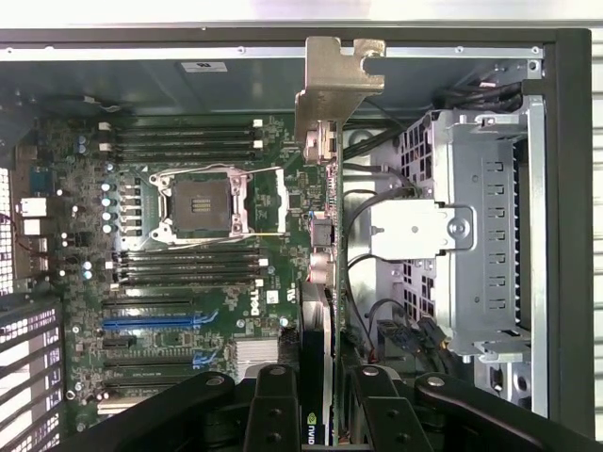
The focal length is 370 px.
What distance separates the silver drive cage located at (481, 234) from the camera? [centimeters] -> 30.4 centimeters
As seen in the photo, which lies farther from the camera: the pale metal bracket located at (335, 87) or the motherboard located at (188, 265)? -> the motherboard
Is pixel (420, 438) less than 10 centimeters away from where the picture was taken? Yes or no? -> yes
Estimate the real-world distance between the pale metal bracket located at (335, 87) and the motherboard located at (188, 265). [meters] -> 0.296 meters
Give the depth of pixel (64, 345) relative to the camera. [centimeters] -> 37.1 centimeters
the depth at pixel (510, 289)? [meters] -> 0.306 meters
